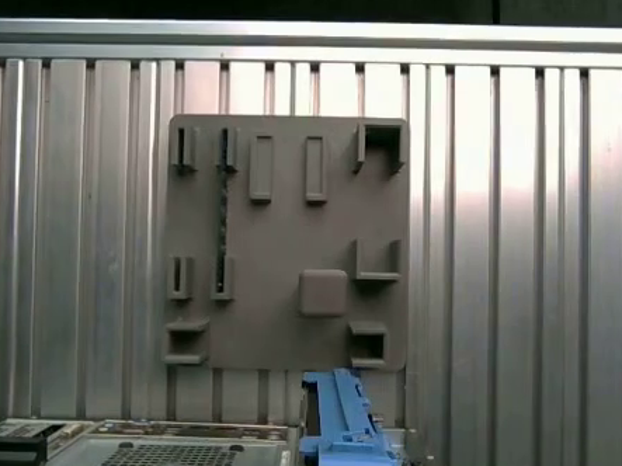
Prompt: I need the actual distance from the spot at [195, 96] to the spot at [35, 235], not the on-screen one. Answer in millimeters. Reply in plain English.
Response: The actual distance between the spot at [195, 96] and the spot at [35, 235] is close to 185 millimeters.

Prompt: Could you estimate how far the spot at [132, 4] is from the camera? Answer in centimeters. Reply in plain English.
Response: The spot at [132, 4] appears at a camera distance of 134.7 centimeters.

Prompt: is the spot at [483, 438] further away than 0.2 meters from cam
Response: yep

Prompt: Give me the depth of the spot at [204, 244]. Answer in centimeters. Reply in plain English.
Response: The spot at [204, 244] lies at roughly 47.3 centimeters from the camera.

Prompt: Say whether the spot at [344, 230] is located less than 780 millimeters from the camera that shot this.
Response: yep

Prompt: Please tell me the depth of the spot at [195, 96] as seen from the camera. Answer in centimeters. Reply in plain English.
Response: The distance between the lens and the spot at [195, 96] is 49.1 centimeters.

